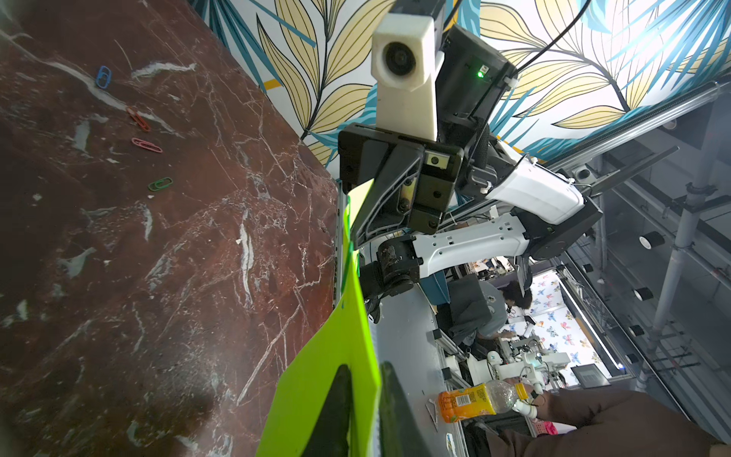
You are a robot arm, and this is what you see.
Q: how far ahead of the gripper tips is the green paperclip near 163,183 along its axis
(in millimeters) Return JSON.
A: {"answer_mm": 205}
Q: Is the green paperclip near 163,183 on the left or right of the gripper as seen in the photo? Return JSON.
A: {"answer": "left"}
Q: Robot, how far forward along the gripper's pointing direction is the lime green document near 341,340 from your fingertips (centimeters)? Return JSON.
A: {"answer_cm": 1.2}
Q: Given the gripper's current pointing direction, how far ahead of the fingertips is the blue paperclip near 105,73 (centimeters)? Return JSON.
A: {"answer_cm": 24.7}
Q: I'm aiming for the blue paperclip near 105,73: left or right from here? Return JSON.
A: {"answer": "left"}
